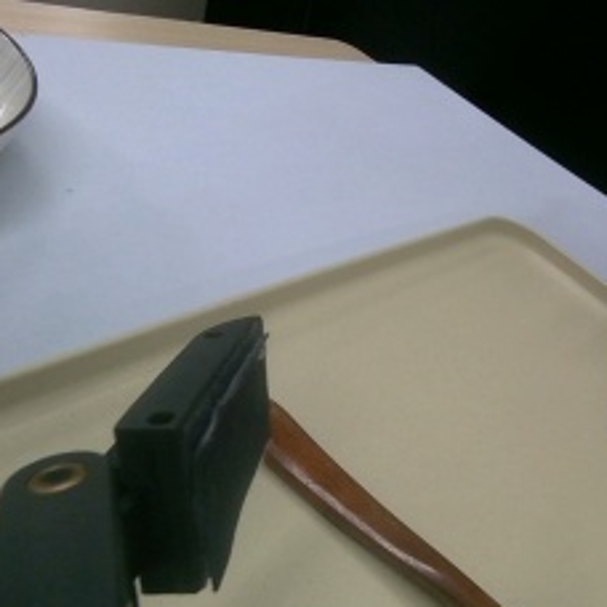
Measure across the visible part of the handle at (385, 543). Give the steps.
Physical size ≈ 1.2 cm
Edge pixels: (375, 555), (404, 523)
Size in pixels = √((404 - 375)² + (555 - 523)²) = 43 px
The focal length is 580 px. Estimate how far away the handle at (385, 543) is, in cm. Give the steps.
Depth = focal length × physical size / size in pixels = 580 × 1.2 / 43 = 16.2 cm
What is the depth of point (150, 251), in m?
0.232
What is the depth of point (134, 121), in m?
0.298
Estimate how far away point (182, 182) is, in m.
0.278
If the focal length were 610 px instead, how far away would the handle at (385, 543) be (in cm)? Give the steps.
Depth = focal length × physical size / size in pixels = 610 × 1.2 / 43 = 17.0 cm
